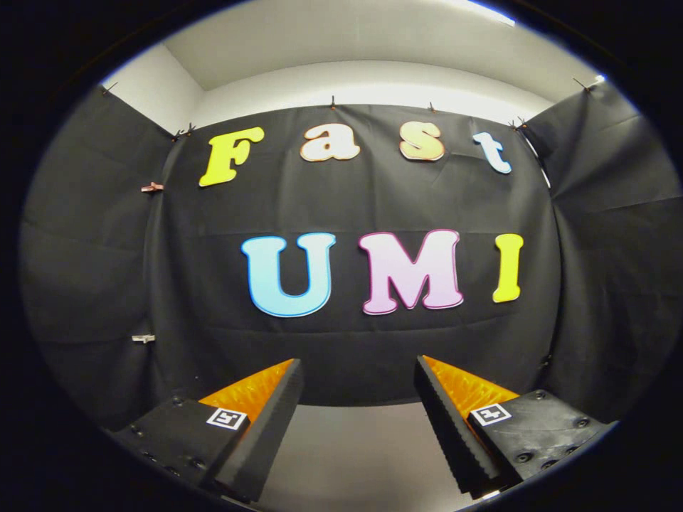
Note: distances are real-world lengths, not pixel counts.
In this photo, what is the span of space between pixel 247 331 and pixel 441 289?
72.7 centimetres

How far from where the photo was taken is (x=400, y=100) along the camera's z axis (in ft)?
2.952

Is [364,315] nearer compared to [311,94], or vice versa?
[364,315]

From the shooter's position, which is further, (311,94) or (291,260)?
(311,94)

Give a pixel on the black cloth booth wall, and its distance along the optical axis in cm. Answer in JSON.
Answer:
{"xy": [353, 348], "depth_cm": 74.4}

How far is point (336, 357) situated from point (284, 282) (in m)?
0.354

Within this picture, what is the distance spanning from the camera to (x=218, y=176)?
2.656ft

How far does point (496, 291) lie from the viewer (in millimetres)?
750

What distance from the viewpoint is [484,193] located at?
31.97 inches

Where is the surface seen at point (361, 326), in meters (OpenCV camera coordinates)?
(0.064, 0.276, 0.754)

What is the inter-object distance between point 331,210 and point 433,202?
15.25 inches

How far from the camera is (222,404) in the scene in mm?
74

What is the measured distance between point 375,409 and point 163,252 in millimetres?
1125

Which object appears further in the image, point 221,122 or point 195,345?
point 221,122

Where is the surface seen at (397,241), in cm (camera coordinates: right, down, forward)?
(19.4, -5.9, 78.4)

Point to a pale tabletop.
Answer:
[353,455]

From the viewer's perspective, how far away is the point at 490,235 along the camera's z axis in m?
0.783

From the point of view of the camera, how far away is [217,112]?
873 millimetres

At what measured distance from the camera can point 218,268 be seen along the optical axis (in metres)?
0.770
